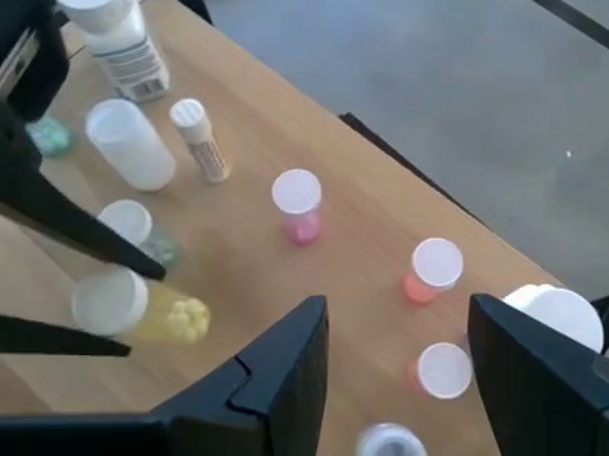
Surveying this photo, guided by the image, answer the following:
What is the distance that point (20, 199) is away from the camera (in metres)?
0.183

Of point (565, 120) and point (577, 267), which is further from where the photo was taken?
point (565, 120)

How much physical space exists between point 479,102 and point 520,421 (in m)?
1.539

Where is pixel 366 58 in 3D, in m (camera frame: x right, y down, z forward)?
(0.207, -0.554, 1.553)

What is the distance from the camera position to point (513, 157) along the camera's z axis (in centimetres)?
138.6

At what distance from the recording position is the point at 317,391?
0.284 feet

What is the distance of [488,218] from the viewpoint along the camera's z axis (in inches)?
52.10

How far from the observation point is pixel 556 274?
1246 millimetres

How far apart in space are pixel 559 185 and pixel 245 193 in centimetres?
129.4

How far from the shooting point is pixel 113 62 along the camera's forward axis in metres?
0.315

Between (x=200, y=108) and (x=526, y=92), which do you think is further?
(x=526, y=92)

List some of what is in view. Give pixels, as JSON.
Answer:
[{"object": "white cap", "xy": [559, 320]}]

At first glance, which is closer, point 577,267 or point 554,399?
point 554,399

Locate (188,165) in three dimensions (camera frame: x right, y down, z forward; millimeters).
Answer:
(-78, -43, 340)

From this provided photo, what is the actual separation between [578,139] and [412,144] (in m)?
0.521

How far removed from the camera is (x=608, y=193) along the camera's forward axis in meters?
1.324

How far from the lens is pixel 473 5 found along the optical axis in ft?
5.249

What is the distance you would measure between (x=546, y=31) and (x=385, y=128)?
2.238 ft
